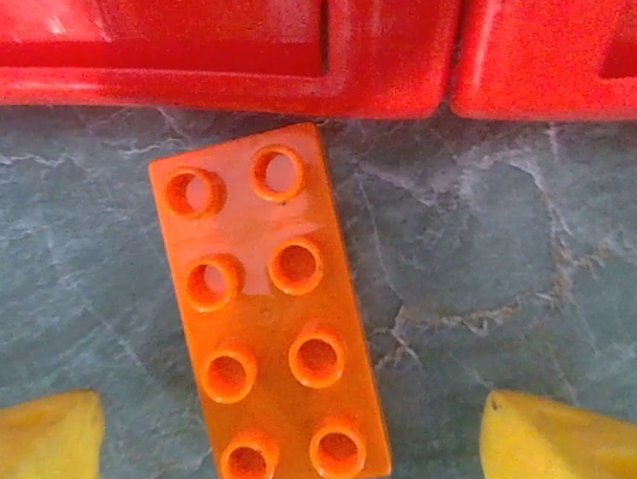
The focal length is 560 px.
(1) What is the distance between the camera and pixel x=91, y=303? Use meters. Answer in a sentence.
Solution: Pixel x=91, y=303 lies at roughly 0.113 m from the camera.
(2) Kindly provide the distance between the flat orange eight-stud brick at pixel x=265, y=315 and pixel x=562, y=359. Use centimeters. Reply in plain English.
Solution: Straight-line distance, the flat orange eight-stud brick at pixel x=265, y=315 to pixel x=562, y=359: 5.5 cm.
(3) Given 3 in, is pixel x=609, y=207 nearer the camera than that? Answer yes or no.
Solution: no
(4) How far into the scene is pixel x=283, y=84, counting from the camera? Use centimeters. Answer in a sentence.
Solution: Pixel x=283, y=84 has a depth from the camera of 7.2 cm.
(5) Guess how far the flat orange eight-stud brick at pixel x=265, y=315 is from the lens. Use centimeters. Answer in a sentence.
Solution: From the viewpoint of this photo, the flat orange eight-stud brick at pixel x=265, y=315 is 9.8 cm away.
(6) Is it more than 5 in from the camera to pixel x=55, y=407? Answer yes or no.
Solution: no
